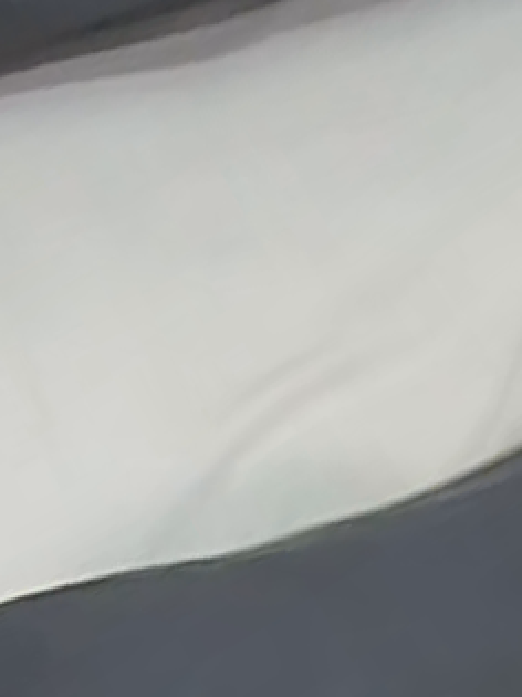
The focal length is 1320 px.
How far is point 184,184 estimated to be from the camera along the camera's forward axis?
853mm

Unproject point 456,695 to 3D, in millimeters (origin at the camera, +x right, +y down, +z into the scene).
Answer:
(79, 140, 559)

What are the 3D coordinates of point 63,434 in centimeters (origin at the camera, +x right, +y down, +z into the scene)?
(-11.7, 5.1, 77.9)

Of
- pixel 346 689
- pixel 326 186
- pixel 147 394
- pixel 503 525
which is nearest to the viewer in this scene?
pixel 346 689

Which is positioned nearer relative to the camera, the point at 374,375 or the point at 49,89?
the point at 374,375

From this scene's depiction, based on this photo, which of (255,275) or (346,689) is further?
(255,275)

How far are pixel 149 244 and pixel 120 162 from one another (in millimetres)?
71

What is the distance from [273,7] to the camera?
967 millimetres

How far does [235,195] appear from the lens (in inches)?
33.71

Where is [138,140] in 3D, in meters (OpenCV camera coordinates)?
(-0.082, -0.139, 0.875)

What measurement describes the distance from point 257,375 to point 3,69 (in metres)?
0.297

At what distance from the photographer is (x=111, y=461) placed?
0.779 metres

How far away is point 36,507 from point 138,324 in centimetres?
12.3

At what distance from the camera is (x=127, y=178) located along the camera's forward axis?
84.8 cm

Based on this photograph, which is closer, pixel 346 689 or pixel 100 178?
pixel 346 689

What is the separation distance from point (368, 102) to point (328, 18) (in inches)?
3.63

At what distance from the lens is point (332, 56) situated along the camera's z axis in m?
0.950

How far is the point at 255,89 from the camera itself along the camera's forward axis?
36.54 inches

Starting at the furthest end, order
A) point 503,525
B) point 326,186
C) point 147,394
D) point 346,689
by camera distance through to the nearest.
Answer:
point 326,186 → point 147,394 → point 503,525 → point 346,689

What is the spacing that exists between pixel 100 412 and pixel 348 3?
38.8cm

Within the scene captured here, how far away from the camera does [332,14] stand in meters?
0.972

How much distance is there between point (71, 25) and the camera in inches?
35.97

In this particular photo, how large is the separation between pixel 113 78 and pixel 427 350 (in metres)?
0.310
